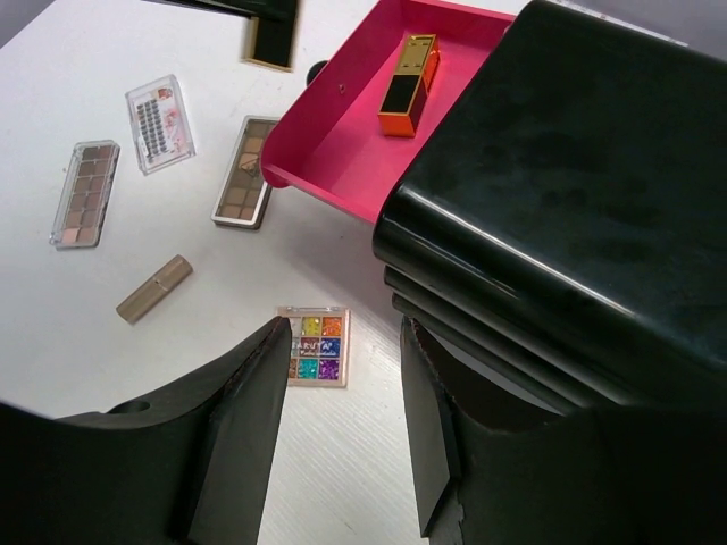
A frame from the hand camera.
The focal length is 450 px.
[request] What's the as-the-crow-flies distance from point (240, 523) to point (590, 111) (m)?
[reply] 0.244 m.
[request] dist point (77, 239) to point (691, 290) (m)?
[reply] 0.542 m.
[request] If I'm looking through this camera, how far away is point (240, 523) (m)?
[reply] 0.090 m.
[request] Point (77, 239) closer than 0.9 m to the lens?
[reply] Yes.
